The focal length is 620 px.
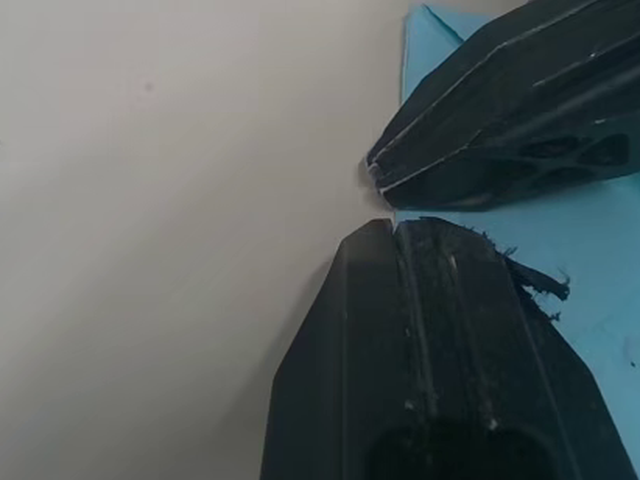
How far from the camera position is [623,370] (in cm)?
9.1

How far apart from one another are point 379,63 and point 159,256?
6.0 centimetres

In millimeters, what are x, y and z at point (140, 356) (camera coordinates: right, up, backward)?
(-27, -17, -97)

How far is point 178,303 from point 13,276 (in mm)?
27

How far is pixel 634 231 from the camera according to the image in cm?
10.3

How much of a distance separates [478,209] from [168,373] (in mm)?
57

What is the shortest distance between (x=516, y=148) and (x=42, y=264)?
0.256 ft

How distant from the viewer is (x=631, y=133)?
0.09 metres

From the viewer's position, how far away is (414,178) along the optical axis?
3.82 inches

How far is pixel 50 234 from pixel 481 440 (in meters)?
0.08

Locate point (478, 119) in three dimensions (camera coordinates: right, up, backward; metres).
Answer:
(0.024, 0.018, -0.089)

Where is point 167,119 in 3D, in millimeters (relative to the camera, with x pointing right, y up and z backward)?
(-29, 23, -118)

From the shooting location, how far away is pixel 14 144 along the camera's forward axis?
115 mm

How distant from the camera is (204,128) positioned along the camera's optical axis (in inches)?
4.60

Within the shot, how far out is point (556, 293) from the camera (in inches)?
3.78

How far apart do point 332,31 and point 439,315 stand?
0.09 meters

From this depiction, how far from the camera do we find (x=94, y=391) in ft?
0.31

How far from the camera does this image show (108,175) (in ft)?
0.37
